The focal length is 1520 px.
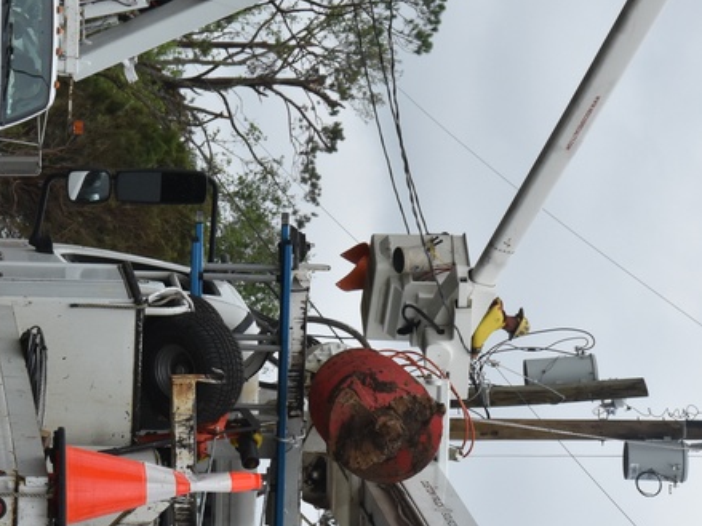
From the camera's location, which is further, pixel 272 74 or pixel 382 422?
pixel 272 74

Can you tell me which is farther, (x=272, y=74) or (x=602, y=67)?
(x=272, y=74)

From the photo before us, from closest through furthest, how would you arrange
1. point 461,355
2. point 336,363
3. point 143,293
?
1. point 143,293
2. point 336,363
3. point 461,355

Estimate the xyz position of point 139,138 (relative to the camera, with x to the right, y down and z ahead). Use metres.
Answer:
(-4.75, -2.81, 33.97)

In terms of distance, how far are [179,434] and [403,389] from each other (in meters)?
1.91

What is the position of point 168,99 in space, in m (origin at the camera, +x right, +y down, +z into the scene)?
(-4.02, -3.60, 33.29)

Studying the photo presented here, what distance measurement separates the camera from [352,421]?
992 cm

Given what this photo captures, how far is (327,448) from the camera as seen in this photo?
10.5 metres

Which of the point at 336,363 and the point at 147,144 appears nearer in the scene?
the point at 336,363

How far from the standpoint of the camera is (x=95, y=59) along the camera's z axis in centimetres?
1334

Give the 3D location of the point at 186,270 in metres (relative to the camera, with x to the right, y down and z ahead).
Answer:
(-1.09, 0.05, 10.04)

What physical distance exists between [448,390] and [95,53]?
176 inches

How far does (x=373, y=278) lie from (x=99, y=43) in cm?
343

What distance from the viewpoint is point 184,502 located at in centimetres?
888

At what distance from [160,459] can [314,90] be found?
24912mm

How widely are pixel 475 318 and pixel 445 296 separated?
328mm

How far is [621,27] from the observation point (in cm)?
1202

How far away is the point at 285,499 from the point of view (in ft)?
33.9

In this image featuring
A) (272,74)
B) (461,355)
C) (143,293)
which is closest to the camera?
(143,293)

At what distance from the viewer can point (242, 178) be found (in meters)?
33.2

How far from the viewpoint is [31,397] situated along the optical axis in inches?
275

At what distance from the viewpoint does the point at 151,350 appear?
9.07 metres

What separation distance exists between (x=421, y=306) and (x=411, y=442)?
2117 millimetres
